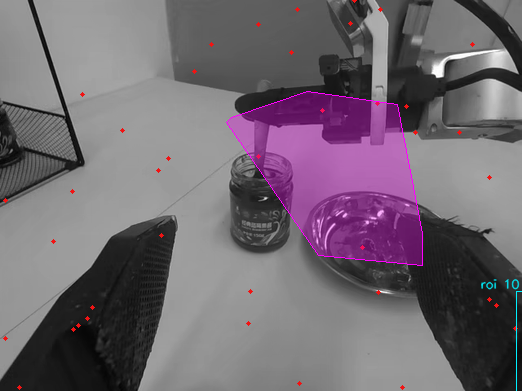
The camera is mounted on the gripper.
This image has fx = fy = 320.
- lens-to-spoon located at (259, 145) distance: 27 centimeters
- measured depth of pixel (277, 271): 29 centimeters
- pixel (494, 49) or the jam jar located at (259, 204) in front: pixel (494, 49)
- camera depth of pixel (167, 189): 39 centimeters
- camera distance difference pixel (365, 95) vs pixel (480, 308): 15 centimeters
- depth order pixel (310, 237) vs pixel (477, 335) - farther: pixel (310, 237)
